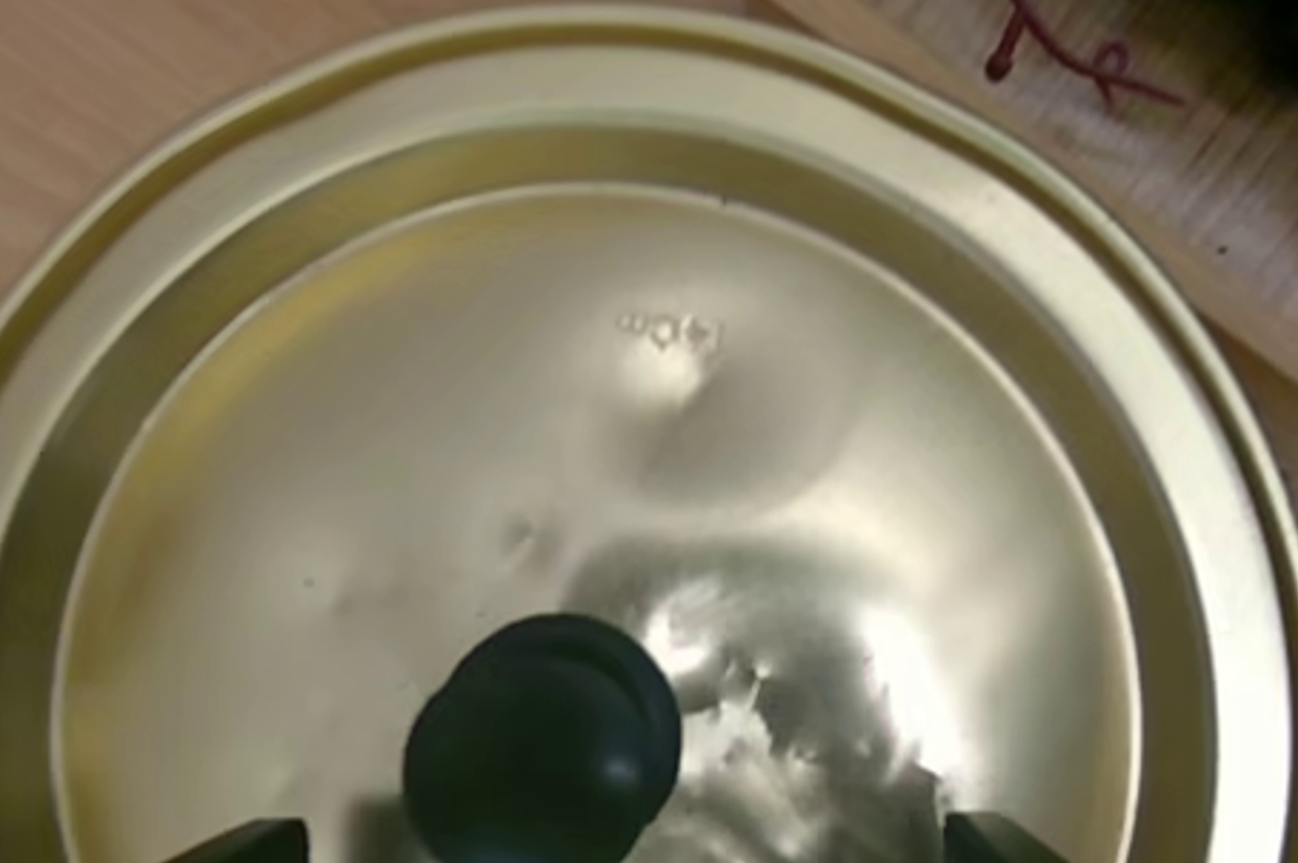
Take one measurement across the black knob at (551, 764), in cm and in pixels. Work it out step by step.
Real span ≈ 2.3 cm
Opposite edges: (449, 677), (637, 836)
Span in the image = √((637 − 449)² + (836 − 677)²) = 246 px
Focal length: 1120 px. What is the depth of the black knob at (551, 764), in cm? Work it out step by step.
Distance from the camera = focal length × real span ÷ span in the image = 1120 × 2.3 ÷ 246 = 10.5 cm
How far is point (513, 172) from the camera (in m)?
0.13
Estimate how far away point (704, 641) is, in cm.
12.9
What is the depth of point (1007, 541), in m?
0.13
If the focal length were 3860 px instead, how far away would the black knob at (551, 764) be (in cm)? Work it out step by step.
Distance from the camera = focal length × real span ÷ span in the image = 3860 × 2.3 ÷ 246 = 36.1 cm
